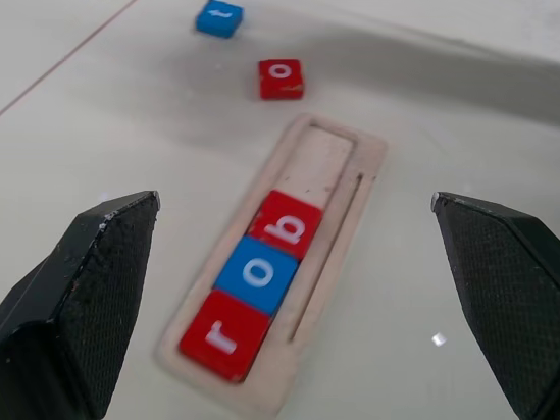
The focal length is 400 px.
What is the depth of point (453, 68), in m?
0.30
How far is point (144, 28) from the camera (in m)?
0.31
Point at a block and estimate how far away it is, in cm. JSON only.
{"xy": [256, 276], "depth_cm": 19.0}
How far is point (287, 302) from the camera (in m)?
0.19
